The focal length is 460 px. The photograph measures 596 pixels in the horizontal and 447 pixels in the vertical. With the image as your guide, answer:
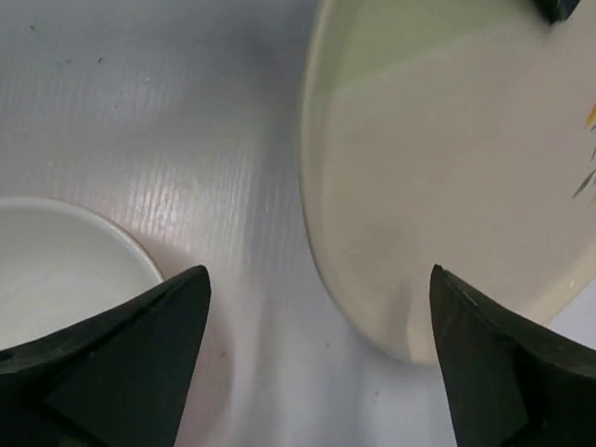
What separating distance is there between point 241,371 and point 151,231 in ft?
0.264

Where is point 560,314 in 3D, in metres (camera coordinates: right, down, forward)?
(0.140, 0.049, 0.231)

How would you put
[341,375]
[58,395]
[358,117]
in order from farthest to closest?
[341,375], [358,117], [58,395]

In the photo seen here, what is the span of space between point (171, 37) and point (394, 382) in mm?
211

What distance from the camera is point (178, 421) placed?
0.413 feet

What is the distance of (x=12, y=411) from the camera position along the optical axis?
0.064m

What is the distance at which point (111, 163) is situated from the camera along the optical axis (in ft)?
0.756

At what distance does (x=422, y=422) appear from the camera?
22.0cm

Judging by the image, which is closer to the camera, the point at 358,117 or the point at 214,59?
the point at 358,117

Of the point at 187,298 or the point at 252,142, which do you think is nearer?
the point at 187,298

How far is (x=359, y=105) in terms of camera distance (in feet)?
0.419

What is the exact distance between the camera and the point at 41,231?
17.9cm

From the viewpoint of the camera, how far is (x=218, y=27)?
0.244 meters

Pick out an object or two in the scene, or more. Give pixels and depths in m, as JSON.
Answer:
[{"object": "white bowl", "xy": [36, 272], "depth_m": 0.195}]

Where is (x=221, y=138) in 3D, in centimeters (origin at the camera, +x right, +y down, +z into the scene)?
(-3.9, -4.4, 23.5)

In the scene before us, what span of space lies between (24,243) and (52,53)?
0.357 feet

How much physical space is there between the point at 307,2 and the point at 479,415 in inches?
8.91

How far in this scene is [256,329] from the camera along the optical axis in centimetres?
22.2
